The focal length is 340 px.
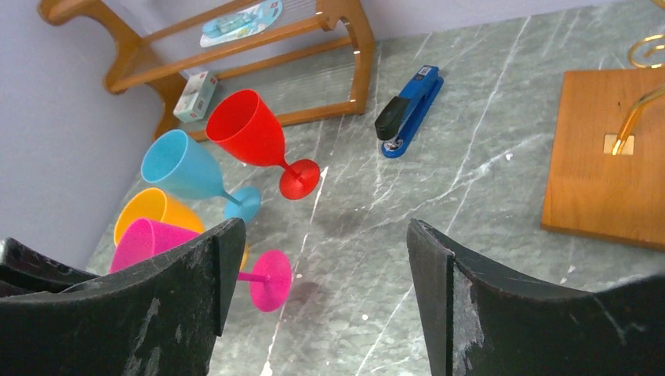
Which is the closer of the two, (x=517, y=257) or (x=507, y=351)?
(x=507, y=351)

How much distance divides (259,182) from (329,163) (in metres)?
0.14

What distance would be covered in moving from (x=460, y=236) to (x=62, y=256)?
0.75 m

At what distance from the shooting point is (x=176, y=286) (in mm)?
90

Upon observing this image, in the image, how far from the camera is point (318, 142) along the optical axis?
57.7 centimetres

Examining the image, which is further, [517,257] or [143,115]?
[143,115]

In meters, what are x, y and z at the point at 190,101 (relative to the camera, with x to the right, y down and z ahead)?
(-0.312, -0.179, 0.715)

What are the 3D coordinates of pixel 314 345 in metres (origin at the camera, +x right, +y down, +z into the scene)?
(-0.029, 0.195, 0.415)

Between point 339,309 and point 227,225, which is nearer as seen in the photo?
point 227,225

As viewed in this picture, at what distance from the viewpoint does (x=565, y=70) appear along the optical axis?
17.59 inches

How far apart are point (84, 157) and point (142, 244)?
50.7 cm

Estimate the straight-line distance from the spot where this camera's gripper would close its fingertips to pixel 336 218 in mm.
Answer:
341

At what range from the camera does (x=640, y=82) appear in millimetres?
381

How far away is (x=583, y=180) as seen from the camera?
1.171 feet

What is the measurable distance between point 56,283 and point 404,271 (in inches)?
13.01

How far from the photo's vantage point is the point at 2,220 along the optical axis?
1.940ft

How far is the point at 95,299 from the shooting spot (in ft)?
0.22

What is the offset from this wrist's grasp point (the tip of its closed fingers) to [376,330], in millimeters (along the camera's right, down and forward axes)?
(50, 149, 244)

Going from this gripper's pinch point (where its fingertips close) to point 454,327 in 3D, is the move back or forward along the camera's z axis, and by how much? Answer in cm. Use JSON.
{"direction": "back", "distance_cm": 5.8}

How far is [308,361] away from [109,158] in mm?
631

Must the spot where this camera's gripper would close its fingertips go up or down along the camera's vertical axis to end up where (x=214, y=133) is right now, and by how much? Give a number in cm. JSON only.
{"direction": "up", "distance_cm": 8.8}

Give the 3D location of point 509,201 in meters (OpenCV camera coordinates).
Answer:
(0.201, 0.018, 0.399)

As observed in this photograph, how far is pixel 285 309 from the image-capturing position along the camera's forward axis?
0.46m

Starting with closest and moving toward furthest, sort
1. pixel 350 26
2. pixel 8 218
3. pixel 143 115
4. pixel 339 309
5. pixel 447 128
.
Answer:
1. pixel 339 309
2. pixel 447 128
3. pixel 350 26
4. pixel 8 218
5. pixel 143 115

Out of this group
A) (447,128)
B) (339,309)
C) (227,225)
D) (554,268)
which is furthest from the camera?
(447,128)

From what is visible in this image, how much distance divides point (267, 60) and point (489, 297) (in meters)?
0.75

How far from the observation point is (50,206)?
0.65 metres
